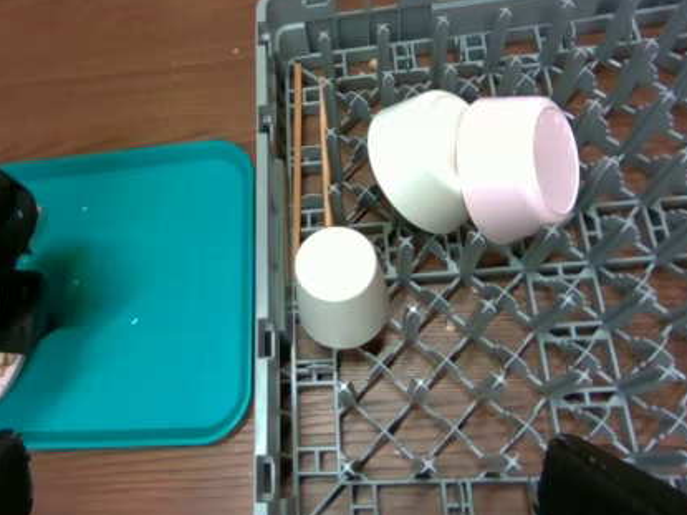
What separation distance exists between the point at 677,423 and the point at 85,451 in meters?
0.48

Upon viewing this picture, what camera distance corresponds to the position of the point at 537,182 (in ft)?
1.28

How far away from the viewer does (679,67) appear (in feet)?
1.75

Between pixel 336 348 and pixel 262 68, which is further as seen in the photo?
pixel 262 68

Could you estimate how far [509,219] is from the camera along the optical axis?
411 millimetres

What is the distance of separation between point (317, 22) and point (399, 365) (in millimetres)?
344

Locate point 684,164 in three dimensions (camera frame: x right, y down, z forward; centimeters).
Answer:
(26.5, -7.2, 45.0)

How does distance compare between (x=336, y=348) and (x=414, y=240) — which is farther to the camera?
(x=414, y=240)

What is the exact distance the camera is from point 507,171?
39.3 centimetres

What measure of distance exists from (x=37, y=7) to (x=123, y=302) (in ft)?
1.50

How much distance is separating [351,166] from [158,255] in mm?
212

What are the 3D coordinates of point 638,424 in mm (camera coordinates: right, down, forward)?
(219, 125, 425)

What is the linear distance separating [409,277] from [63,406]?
1.112 feet

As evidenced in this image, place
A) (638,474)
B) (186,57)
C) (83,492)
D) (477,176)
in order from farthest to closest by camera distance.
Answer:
(186,57), (83,492), (477,176), (638,474)

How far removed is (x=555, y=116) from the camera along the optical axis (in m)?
0.41

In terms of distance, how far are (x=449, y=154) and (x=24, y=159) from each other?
481 mm

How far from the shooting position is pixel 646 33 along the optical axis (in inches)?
22.18

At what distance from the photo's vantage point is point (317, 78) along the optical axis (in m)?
0.56

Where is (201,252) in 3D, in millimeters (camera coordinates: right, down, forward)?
(-141, -5, 521)

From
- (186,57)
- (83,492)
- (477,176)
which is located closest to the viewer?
(477,176)

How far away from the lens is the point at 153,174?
0.56 m

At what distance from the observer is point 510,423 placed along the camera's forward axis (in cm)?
43.5
